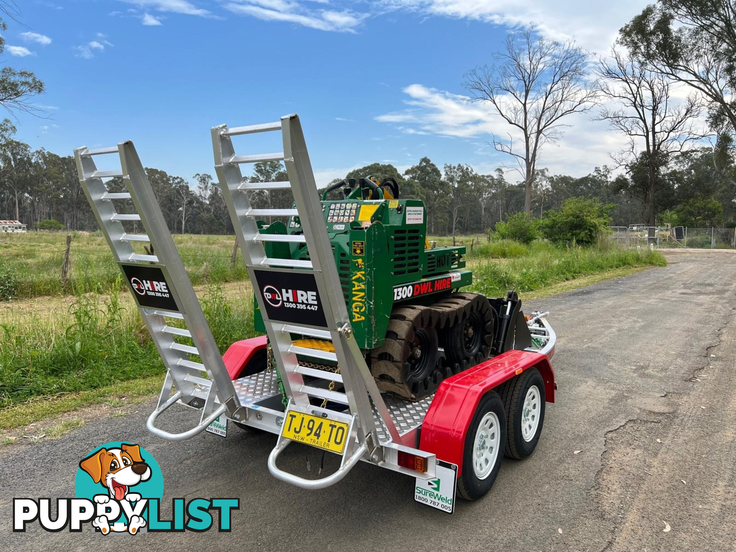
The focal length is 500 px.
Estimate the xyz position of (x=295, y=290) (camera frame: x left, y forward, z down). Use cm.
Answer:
(41, 280, 8)

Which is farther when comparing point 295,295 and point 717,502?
point 717,502

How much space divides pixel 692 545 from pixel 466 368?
6.96 ft

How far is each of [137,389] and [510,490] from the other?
417 cm

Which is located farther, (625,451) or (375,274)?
(625,451)

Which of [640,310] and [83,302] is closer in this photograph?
[83,302]

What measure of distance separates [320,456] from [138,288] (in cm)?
208

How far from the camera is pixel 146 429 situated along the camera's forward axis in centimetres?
468

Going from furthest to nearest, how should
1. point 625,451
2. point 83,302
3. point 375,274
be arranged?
point 83,302, point 625,451, point 375,274

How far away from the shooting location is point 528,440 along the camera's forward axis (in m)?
4.32

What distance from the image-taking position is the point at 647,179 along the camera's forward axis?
44531 millimetres

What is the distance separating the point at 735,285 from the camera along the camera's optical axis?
599 inches

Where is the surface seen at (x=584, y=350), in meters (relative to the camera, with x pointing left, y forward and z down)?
(-3.38, 7.76, 1.17)

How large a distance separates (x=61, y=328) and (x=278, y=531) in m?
4.78

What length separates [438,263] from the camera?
4664mm

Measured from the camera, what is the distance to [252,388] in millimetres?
4500

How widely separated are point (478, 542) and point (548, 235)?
2203cm

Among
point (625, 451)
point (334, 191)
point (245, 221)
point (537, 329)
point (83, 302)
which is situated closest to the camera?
point (245, 221)

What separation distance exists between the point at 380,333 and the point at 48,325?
199 inches

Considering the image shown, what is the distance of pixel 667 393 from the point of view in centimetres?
596

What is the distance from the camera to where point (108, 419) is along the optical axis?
4.93 metres

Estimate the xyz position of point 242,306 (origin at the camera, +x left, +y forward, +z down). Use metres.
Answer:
(2.08, 8.27, 0.50)

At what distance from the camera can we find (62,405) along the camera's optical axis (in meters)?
5.14
